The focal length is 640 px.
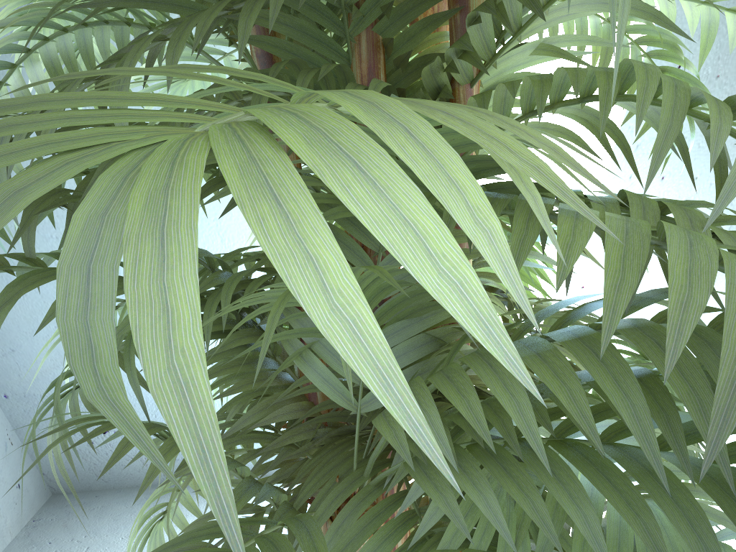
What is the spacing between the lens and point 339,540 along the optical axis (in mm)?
407

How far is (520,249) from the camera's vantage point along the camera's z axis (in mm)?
282

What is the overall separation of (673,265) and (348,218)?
10.9 inches

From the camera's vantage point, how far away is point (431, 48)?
1.86ft

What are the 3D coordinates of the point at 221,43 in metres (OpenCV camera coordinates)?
(-0.17, -0.27, 0.74)

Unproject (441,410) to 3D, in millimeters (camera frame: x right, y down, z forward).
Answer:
(52, 95, 450)

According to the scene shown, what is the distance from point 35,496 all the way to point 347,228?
227 cm

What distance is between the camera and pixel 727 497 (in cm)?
27

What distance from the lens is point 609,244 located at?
256 millimetres

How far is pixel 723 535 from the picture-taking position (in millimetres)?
402

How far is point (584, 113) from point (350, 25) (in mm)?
189

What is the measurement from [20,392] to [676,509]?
2117 mm

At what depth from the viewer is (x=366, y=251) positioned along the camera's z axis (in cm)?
53

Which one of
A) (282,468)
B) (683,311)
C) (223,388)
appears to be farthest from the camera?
(223,388)

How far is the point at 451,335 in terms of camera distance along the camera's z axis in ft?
1.44

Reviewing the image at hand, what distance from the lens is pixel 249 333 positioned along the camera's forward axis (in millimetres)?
493

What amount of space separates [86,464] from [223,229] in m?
1.20

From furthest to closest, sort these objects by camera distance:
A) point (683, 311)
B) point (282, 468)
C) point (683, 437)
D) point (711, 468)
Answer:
point (282, 468) > point (711, 468) > point (683, 437) > point (683, 311)

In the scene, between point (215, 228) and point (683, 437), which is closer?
point (683, 437)

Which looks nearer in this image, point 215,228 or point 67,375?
point 67,375

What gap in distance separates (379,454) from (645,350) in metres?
0.22

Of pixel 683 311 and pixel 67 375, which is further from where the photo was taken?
pixel 67 375

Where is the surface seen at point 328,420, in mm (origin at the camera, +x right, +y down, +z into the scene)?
(-33, 122, 536)
